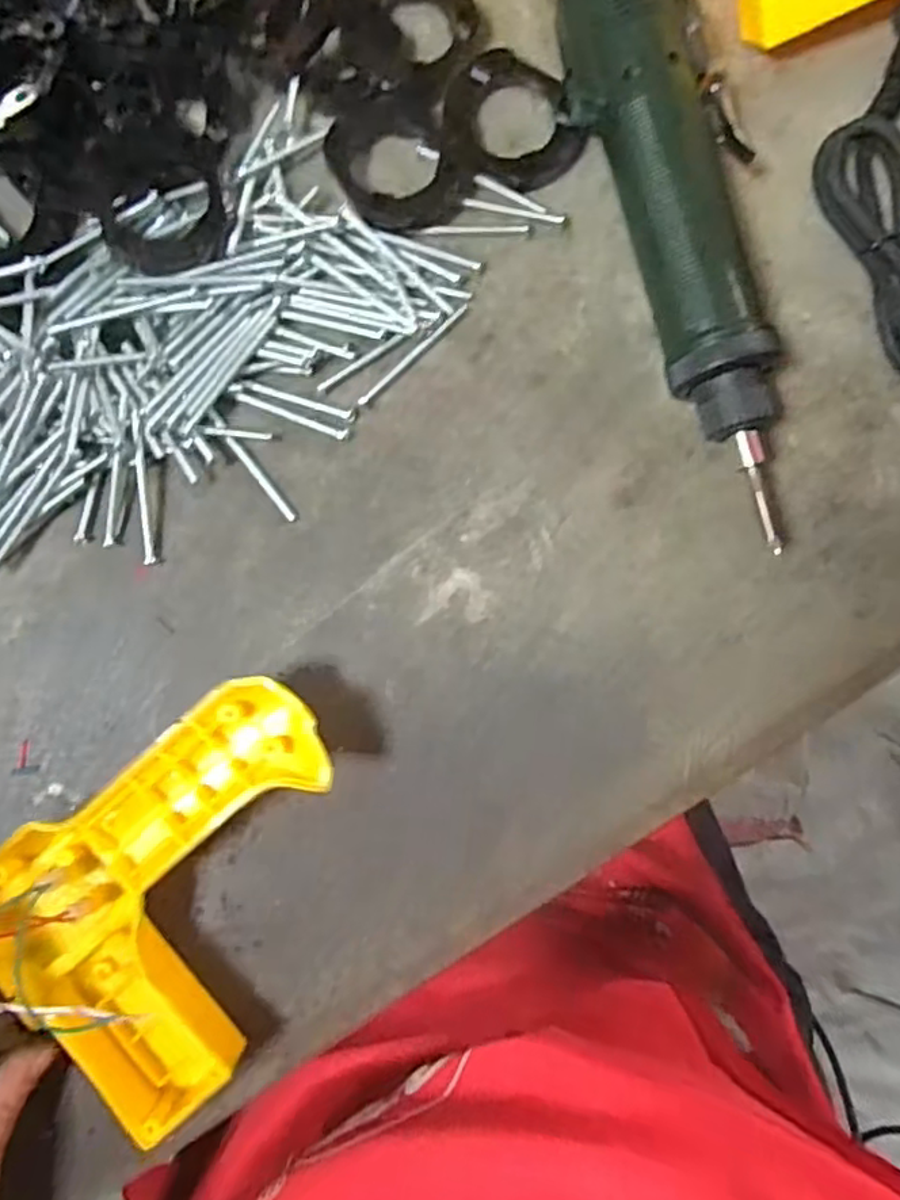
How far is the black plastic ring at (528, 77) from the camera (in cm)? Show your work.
Edges: (478, 54), (550, 184)
True size ≈ 6.4 cm
Size in pixels = sqrt((550 - 478)^2 + (184 - 54)^2) = 149 px
Focal length ≈ 770 px
Depth = focal length * true size / size in pixels = 770 * 6.4 / 149 = 33.1 cm
